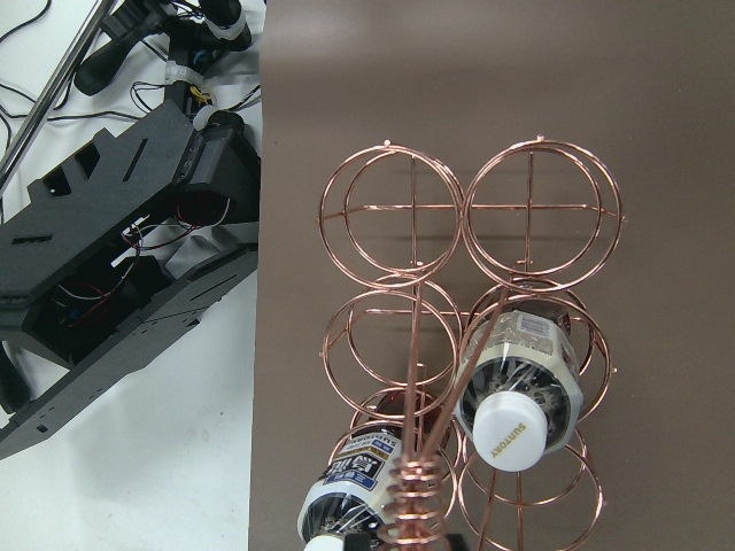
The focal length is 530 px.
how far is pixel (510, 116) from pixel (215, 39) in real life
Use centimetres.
32.9 centimetres.
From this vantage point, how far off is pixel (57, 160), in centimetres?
66.5 centimetres.
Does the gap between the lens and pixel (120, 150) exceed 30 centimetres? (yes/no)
Yes.
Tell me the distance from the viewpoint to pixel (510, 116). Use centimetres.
44.1 centimetres.
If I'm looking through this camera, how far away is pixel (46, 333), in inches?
19.2 inches.
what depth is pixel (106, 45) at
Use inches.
24.0 inches.
